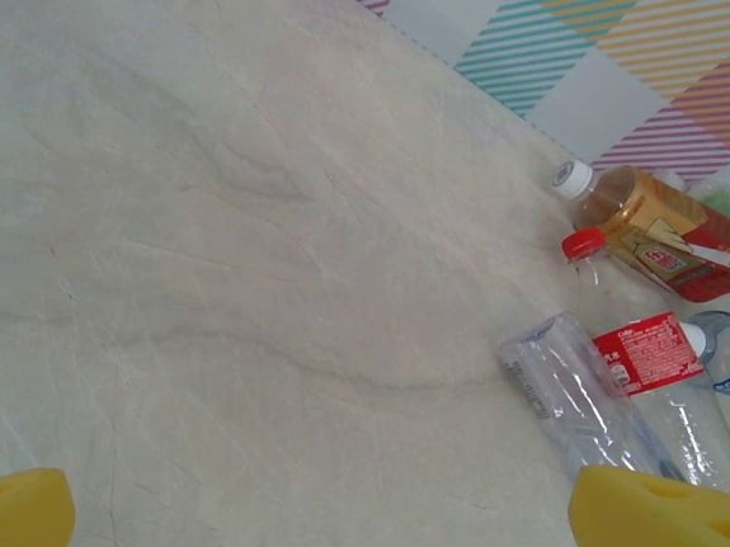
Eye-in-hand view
The white cap located at (573,177): how far in front of the fingers, along the direction the hand points?
0.341 meters.

How far left/right must the TCP travel to sit in line with the bottle located at (660,231)?
0.280 meters right.

remaining gripper advance to the red cap located at (582,244)?
0.294 meters.

What lateral correction lines the TCP up with the white cap located at (573,177)?
0.210 meters right.

need to line the fingers up with the red cap located at (582,244), which way, left or right?
Right.

Still short of the bottle located at (660,231) after the jaws advance 0.5 meters straight ahead? (yes/no)
No.

